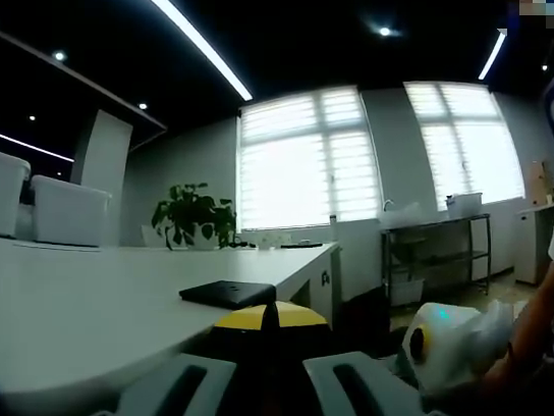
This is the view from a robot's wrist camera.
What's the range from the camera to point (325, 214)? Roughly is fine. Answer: About 237 centimeters.
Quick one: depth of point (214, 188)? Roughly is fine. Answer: 284 centimeters.
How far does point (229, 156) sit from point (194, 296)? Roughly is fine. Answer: Somewhere around 291 centimeters.
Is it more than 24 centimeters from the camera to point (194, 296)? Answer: nope
